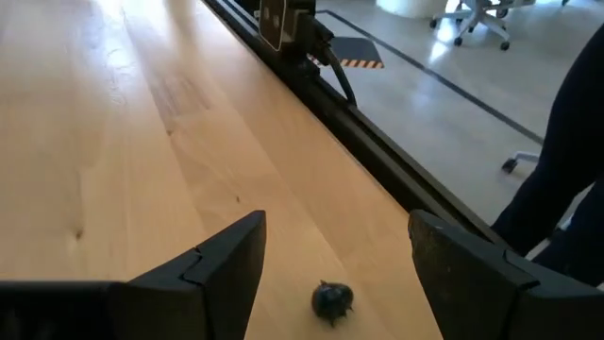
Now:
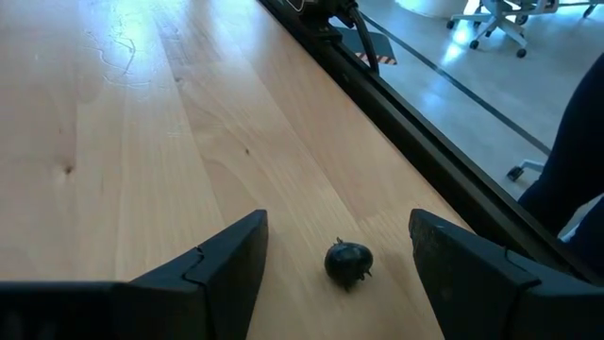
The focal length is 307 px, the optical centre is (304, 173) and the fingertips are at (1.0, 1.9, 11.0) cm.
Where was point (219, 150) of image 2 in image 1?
[212, 201]
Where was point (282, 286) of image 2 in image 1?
[272, 324]
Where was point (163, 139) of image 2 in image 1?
[161, 196]
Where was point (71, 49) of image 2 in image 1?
[69, 109]
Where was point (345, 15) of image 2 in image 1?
[321, 54]
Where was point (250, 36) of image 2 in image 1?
[234, 79]
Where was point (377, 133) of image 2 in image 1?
[357, 167]
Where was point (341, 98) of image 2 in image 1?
[322, 135]
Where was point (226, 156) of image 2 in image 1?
[218, 206]
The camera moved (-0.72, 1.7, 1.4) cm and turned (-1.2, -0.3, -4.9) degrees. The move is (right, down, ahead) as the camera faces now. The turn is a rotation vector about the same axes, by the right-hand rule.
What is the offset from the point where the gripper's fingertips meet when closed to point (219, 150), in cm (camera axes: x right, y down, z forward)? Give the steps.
In image 1: (212, 201)
Lens distortion: small
Without the rotation = (212, 201) rotated by (1.2, 0.3, 4.9) degrees = (212, 187)
Shift in y = 187 - 150 = 37 px
Pixels from centre = 187 - 173 = 14 px
Depth = (focal length × move down - pixels from centre × move ahead) / shift = (307 × 1.7 - 14 × 1.4) / 37 = (521.9 - 19.6) / 37 = 502.3 / 37 = 13.6 cm
Right of the camera = (x - centre x) × depth / focal length = (219 - 304) × 13.6 / 307 = -3.8 cm
Down from the camera = (y - centre y) × depth / focal length = (150 - 173) × 13.6 / 307 = -1.0 cm
From the fingertips = (right, down, depth) - fingertips = (-3.8, -1.0, 13.6) - (1.0, 1.9, 11.0) = (-4.8, -2.9, 2.6) cm
If I closed now, would that point be between the fingertips? no
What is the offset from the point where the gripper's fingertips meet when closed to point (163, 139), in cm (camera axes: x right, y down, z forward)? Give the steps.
In image 1: (161, 196)
Lens distortion: small
Without the rotation = (161, 196) rotated by (1.2, 0.3, 4.9) degrees = (162, 177)
Shift in y = 177 - 139 = 38 px
Pixels from centre = 177 - 173 = 4 px
Depth = (focal length × move down - pixels from centre × move ahead) / shift = (307 × 1.7 - 4 × 1.4) / 38 = (521.9 - 5.6) / 38 = 516.3 / 38 = 13.6 cm
Right of the camera = (x - centre x) × depth / focal length = (163 - 304) × 13.6 / 307 = -6.2 cm
Down from the camera = (y - centre y) × depth / focal length = (139 - 173) × 13.6 / 307 = -1.5 cm
From the fingertips = (right, down, depth) - fingertips = (-6.2, -1.5, 13.6) - (1.0, 1.9, 11.0) = (-7.2, -3.4, 2.6) cm
If I closed now, would that point be between the fingertips? no
